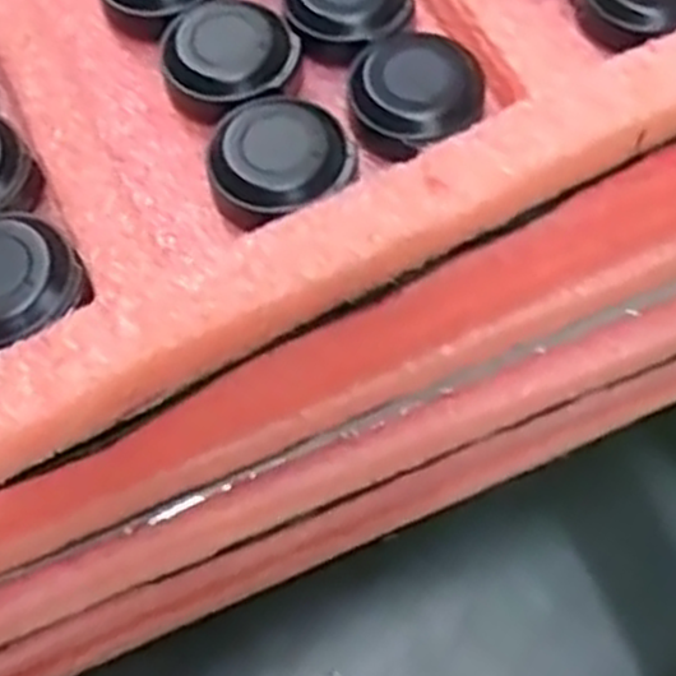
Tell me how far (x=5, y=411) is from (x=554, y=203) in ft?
0.40

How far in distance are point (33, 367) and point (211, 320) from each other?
33 millimetres

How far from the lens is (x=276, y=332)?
0.647 feet

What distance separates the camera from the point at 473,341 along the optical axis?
0.812 feet

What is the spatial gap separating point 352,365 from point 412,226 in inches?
1.94

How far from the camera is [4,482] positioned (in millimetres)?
191

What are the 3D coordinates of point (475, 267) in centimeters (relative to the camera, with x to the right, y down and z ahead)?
(3.0, -1.6, 21.9)

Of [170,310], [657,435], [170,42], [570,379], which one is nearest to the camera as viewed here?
[170,310]

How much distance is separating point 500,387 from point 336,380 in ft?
0.22

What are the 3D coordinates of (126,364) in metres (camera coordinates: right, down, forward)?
(-0.038, 0.004, 0.179)

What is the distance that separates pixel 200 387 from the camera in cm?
20.0

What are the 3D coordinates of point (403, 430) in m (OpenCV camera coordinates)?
(0.018, 0.025, 0.276)

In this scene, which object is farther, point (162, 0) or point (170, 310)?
point (162, 0)

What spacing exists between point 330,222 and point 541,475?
0.25m

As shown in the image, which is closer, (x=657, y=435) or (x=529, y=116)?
(x=529, y=116)

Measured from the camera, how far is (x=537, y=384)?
281mm

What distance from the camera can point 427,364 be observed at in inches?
9.70

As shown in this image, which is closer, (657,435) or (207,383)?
(207,383)

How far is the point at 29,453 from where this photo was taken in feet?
0.61

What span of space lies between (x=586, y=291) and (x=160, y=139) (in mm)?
113

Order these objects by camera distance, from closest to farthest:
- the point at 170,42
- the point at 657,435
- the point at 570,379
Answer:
the point at 170,42, the point at 570,379, the point at 657,435

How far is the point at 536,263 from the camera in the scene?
0.759 feet

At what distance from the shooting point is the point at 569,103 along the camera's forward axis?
201mm
